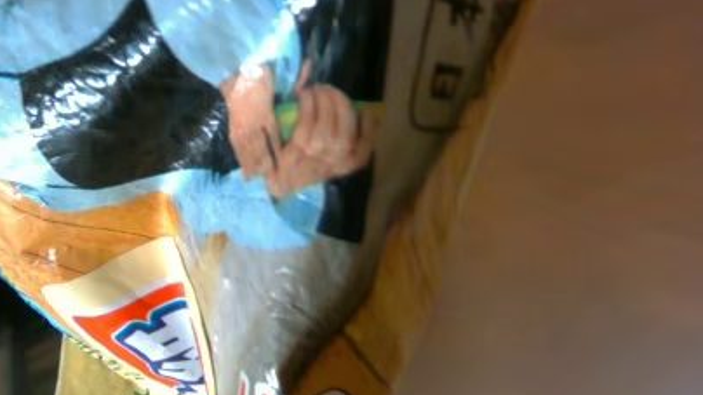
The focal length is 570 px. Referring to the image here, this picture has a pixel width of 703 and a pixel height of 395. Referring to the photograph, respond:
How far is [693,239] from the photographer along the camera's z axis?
280 mm

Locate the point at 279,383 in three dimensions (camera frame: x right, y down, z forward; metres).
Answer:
(-0.008, 0.021, 0.062)

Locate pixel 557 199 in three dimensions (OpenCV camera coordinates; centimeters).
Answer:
(11.4, 0.2, 33.6)

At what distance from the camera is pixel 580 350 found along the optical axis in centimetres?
32.1

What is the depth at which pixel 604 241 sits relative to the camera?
314mm

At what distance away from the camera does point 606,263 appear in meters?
0.312

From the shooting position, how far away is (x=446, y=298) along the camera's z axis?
1.322ft

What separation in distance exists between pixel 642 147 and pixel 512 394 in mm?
161

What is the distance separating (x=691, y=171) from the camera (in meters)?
0.282

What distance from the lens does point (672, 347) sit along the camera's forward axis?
0.283 m

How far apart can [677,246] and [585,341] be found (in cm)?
6.9

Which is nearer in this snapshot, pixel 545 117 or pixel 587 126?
pixel 587 126

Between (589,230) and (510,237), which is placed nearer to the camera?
(589,230)

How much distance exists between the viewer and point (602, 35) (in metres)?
0.320

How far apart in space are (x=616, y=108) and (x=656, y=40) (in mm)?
35

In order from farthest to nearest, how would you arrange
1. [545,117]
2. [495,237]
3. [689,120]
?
[495,237]
[545,117]
[689,120]

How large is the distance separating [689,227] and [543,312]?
9.0 centimetres

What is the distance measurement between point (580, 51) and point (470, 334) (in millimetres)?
184

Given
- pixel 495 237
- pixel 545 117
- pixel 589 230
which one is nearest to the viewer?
pixel 589 230

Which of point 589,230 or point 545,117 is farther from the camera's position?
point 545,117

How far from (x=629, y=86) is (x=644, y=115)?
18 millimetres

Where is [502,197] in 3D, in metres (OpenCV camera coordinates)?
(0.092, 0.001, 0.368)

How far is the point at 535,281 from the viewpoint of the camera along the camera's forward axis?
34.7 centimetres
